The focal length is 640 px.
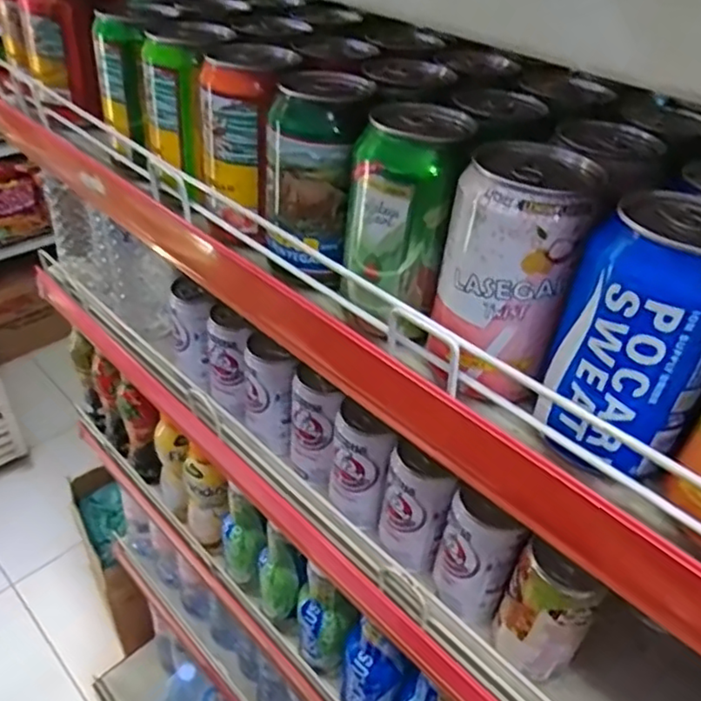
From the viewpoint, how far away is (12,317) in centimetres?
201.8

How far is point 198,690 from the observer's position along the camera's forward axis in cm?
99.9

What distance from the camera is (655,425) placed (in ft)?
0.857

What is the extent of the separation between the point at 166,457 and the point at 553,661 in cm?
47.0

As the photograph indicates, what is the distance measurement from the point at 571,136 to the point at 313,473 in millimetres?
322

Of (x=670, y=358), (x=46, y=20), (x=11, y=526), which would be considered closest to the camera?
(x=670, y=358)

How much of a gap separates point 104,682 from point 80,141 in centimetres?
111.7

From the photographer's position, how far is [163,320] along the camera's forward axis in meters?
0.650

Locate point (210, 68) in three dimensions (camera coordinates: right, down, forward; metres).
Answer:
(-0.083, -0.168, 0.378)

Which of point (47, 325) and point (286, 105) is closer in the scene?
point (286, 105)

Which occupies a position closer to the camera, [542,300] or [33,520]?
[542,300]

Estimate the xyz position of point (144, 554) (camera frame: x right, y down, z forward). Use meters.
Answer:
(-0.343, 0.340, 1.061)

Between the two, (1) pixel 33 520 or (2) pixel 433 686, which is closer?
(2) pixel 433 686

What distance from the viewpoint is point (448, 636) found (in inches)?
16.94

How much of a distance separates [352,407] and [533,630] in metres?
0.187

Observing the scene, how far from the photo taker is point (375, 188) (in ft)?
1.037

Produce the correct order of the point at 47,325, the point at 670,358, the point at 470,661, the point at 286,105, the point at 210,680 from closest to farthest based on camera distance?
the point at 670,358 → the point at 286,105 → the point at 470,661 → the point at 210,680 → the point at 47,325

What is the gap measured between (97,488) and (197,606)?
0.493 meters

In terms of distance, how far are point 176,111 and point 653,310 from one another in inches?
13.05

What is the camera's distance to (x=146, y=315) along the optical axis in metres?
0.651

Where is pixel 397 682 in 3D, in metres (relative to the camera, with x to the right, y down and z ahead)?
(0.042, 0.296, 0.567)

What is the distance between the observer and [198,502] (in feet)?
2.304

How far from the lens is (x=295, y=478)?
536 mm
